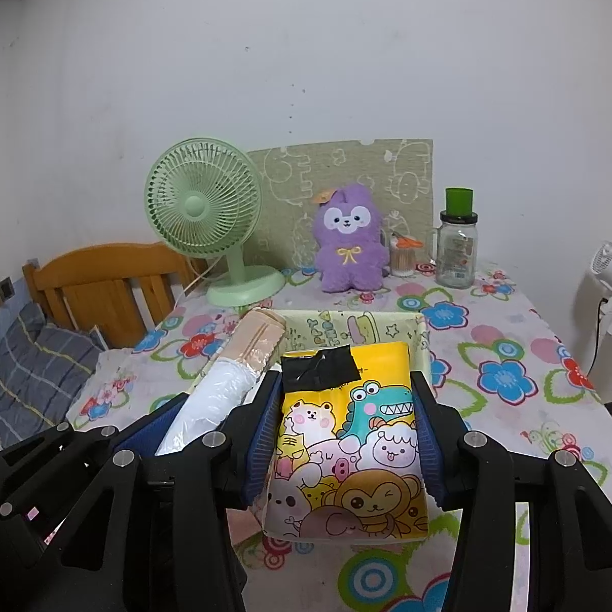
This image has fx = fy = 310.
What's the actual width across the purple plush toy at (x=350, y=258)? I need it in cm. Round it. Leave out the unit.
12

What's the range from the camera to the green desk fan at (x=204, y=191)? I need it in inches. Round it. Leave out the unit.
17

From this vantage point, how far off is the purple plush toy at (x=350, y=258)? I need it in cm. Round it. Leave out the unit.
57

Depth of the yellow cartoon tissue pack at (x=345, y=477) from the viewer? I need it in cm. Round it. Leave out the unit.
9

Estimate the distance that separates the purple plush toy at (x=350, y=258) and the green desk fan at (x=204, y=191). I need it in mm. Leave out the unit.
285

